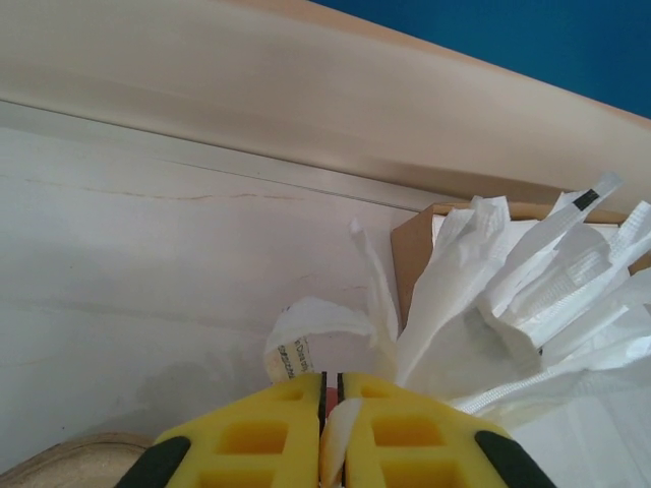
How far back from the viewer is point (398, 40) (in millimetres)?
206

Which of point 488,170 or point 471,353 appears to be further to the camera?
point 488,170

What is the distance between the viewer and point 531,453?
0.24m

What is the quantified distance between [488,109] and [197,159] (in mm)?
199

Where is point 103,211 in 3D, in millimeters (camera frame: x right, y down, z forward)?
(-138, -19, 246)

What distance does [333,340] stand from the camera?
0.27 m

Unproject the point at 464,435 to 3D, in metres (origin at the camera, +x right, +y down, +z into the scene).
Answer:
(0.022, 0.030, 0.062)

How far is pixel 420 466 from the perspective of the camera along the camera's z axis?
57 millimetres

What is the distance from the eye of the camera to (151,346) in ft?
0.76

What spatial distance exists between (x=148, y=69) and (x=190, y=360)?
0.17 m

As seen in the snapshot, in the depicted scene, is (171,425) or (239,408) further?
(171,425)

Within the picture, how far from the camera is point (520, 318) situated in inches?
4.18

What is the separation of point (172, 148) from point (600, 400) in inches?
13.73

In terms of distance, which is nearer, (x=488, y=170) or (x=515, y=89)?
(x=515, y=89)

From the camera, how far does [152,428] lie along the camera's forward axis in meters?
0.22

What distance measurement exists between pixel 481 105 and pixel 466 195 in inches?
4.95

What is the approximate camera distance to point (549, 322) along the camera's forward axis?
10.8cm

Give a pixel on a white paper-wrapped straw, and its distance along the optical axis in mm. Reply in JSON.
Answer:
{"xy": [334, 447], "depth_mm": 63}
